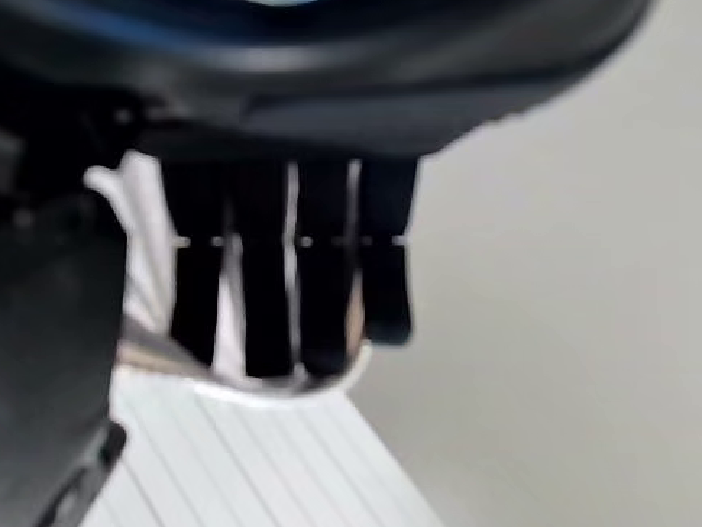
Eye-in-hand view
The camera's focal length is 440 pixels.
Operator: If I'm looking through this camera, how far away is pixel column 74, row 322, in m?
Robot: 0.066 metres
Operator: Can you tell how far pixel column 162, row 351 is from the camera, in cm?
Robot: 10.0 centimetres
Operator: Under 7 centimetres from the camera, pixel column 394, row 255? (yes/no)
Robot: no
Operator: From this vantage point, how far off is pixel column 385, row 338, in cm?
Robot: 13.2 centimetres
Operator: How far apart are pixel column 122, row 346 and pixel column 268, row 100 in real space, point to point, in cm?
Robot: 6.0 centimetres
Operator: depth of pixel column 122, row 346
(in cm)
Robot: 8.5 centimetres
